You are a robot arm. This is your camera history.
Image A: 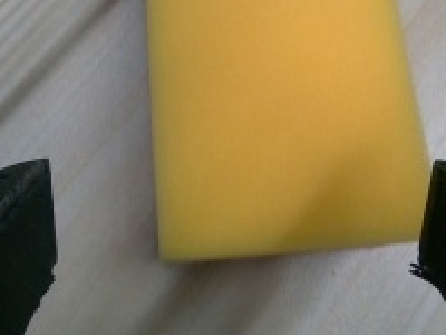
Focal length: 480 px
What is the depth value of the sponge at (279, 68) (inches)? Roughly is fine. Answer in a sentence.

Seen from the camera, the sponge at (279, 68) lies at a depth of 5 in.

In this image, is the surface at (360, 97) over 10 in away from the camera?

no

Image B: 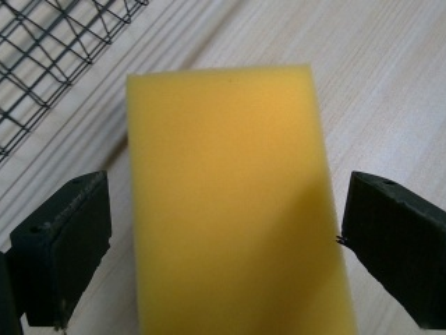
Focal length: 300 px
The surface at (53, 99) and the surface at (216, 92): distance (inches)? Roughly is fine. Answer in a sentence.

The surface at (53, 99) and the surface at (216, 92) sit about 3 in from each other.

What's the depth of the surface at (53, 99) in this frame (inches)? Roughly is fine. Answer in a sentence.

The depth of the surface at (53, 99) is 5 in.

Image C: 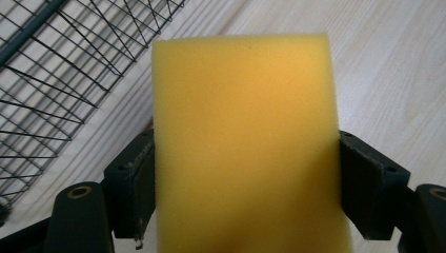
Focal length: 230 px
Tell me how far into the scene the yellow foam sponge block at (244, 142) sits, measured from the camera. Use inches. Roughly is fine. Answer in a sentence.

The camera is separated from the yellow foam sponge block at (244, 142) by 3 in.

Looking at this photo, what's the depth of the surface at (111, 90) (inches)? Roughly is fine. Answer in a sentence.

From where the picture was taken, the surface at (111, 90) is about 6 in away.

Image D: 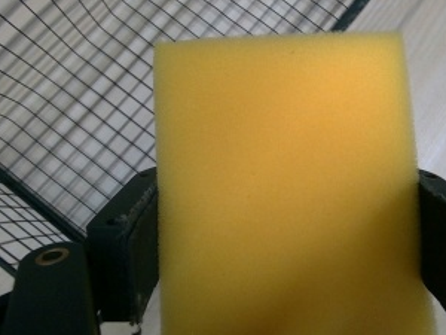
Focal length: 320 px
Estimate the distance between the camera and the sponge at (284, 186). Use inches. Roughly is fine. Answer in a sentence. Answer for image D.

Looking through the camera, the sponge at (284, 186) is about 3 in away.

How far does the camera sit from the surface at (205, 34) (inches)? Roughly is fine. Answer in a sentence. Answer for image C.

The estimated depth of the surface at (205, 34) from the camera is 6 in.

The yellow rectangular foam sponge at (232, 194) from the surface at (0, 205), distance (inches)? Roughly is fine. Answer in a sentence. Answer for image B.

The yellow rectangular foam sponge at (232, 194) and the surface at (0, 205) sit about 4 in from each other.

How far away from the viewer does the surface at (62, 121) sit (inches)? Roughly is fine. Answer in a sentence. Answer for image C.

The surface at (62, 121) lies at roughly 6 in from the camera.

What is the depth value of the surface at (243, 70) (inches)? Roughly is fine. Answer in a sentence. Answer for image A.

From the lens, the surface at (243, 70) is about 5 in away.

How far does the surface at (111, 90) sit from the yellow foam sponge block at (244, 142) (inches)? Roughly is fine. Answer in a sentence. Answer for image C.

The estimated distance from the surface at (111, 90) to the yellow foam sponge block at (244, 142) is 5 in.

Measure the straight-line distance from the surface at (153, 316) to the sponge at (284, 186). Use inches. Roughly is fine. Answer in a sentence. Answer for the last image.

Measured point to point, the surface at (153, 316) and the sponge at (284, 186) are 7 in apart.

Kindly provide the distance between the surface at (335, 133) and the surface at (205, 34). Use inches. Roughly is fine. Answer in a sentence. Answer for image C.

The distance of the surface at (335, 133) from the surface at (205, 34) is about 5 in.

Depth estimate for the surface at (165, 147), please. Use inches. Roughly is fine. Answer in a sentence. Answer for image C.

The depth of the surface at (165, 147) is 3 in.

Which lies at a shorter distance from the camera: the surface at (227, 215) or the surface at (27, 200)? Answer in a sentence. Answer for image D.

The nearer to the camera, of the surface at (227, 215) and the surface at (27, 200), is the surface at (227, 215).

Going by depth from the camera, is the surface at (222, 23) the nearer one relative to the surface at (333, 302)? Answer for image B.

no

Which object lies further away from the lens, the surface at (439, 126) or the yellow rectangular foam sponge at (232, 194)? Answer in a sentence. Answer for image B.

Of the surface at (439, 126) and the yellow rectangular foam sponge at (232, 194), the one with the larger depth is the surface at (439, 126).

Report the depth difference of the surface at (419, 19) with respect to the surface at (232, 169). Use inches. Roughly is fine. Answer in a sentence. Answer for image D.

From the viewpoint, the surface at (419, 19) is farther than the surface at (232, 169) by approximately 6 in.

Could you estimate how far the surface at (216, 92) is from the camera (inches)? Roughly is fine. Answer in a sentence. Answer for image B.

Along the camera's viewing axis, the surface at (216, 92) is 4 in out.

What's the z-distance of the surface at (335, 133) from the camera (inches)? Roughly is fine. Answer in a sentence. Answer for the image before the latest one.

From where the picture was taken, the surface at (335, 133) is about 3 in away.

